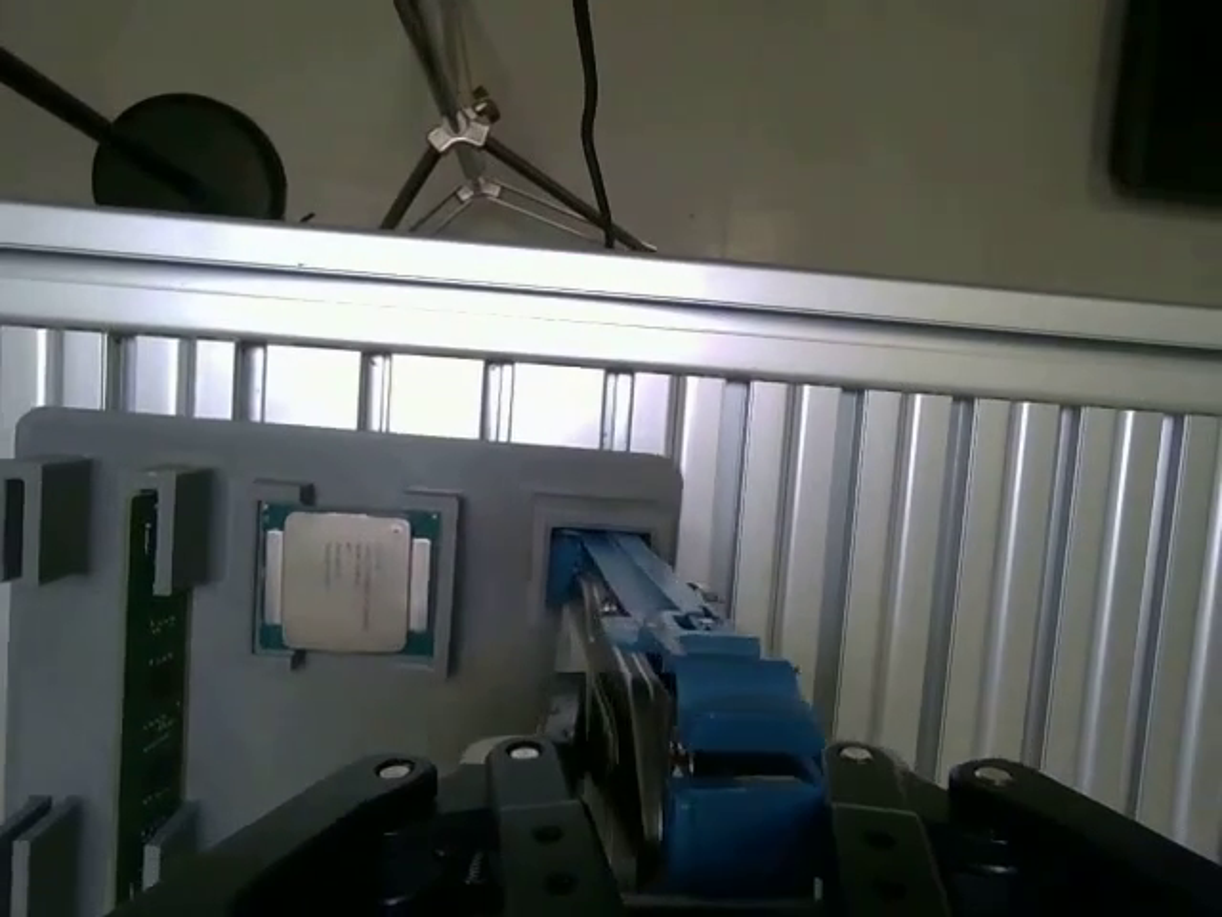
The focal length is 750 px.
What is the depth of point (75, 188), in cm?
101.6
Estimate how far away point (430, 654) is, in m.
0.23
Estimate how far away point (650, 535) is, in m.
0.24
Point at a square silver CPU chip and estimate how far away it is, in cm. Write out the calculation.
Location: (346, 587)
Edge pixels: (343, 652), (348, 515)
Size in pixels = √((348 − 343)² + (652 − 515)²) = 137 px
True size ≈ 4.3 cm
Depth = focal length × true size / size in pixels = 750 × 4.3 / 137 = 23.5 cm
